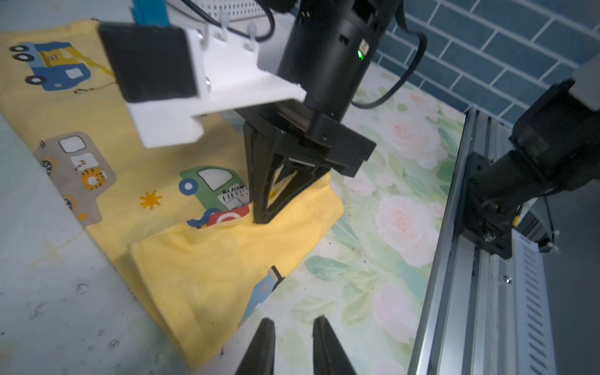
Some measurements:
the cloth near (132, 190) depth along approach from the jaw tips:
4.7in
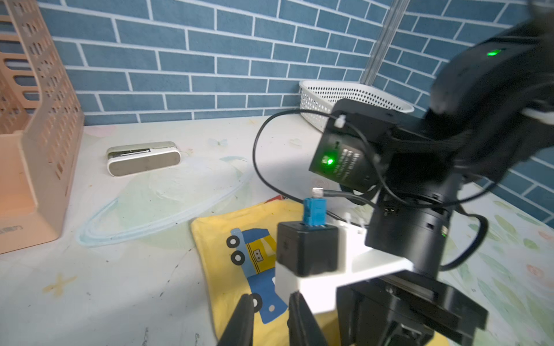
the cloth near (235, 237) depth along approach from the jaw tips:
5.6in
